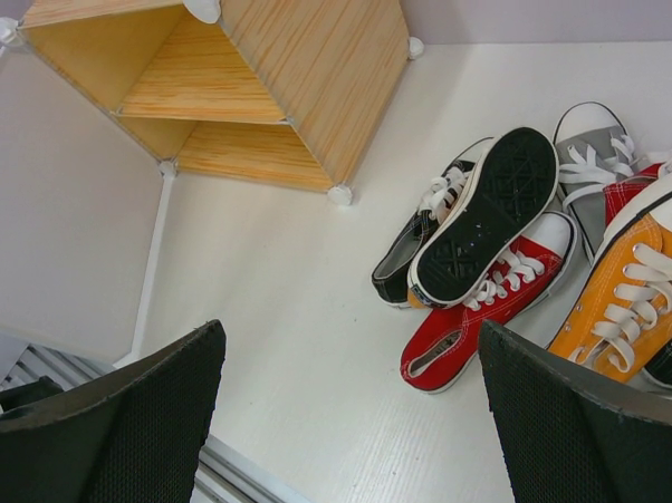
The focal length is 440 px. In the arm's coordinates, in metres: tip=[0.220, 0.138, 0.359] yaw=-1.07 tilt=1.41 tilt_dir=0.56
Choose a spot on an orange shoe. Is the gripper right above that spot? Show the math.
Orange shoe: pixel (651, 279)
Where the gripper would land: (487, 454)
Error right in the picture ≈ 0.148 m
Error up in the picture ≈ 0.090 m
Picture right, in the arm's axes = (cos(yaw), sin(yaw)) = (cos(-1.07), sin(-1.07)) = (0.480, -0.877)
Picture up, in the arm's axes = (-sin(yaw), cos(yaw)) = (0.877, 0.480)
Move = error right × picture right + error up × picture up = 0.148 × (0.480, -0.877) + 0.090 × (0.877, 0.480) = (0.150, -0.087) m
New position = tip + move = (0.220, 0.138) + (0.150, -0.087) = (0.370, 0.051) m
Distance to move = √(0.150² + (-0.087)²) = 0.173 m
Lined up (within 0.02 m)? 0.173 ≥ 0.02, so no
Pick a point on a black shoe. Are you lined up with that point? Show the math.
Black shoe: pixel (511, 184)
Where the gripper would land: (487, 454)
Error right in the picture ≈ 0.077 m
Error up in the picture ≈ 0.254 m
Picture right, in the arm's axes = (cos(yaw), sin(yaw)) = (cos(-1.07), sin(-1.07)) = (0.480, -0.877)
Picture up, in the arm's axes = (-sin(yaw), cos(yaw)) = (0.877, 0.480)
Move = error right × picture right + error up × picture up = 0.077 × (0.480, -0.877) + 0.254 × (0.877, 0.480) = (0.260, 0.054) m
New position = tip + move = (0.220, 0.138) + (0.260, 0.054) = (0.480, 0.192) m
Distance to move = √(0.260² + 0.054²) = 0.266 m
Lined up (within 0.02 m)? 0.266 ≥ 0.02, so no
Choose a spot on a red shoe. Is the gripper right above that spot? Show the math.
Red shoe: pixel (525, 276)
Where the gripper would land: (487, 454)
Error right in the picture ≈ 0.070 m
Error up in the picture ≈ 0.159 m
Picture right, in the arm's axes = (cos(yaw), sin(yaw)) = (cos(-1.07), sin(-1.07)) = (0.480, -0.877)
Picture up, in the arm's axes = (-sin(yaw), cos(yaw)) = (0.877, 0.480)
Move = error right × picture right + error up × picture up = 0.070 × (0.480, -0.877) + 0.159 × (0.877, 0.480) = (0.173, 0.015) m
New position = tip + move = (0.220, 0.138) + (0.173, 0.015) = (0.393, 0.153) m
Distance to move = √(0.173² + 0.015²) = 0.174 m
Lined up (within 0.02 m)? 0.174 ≥ 0.02, so no
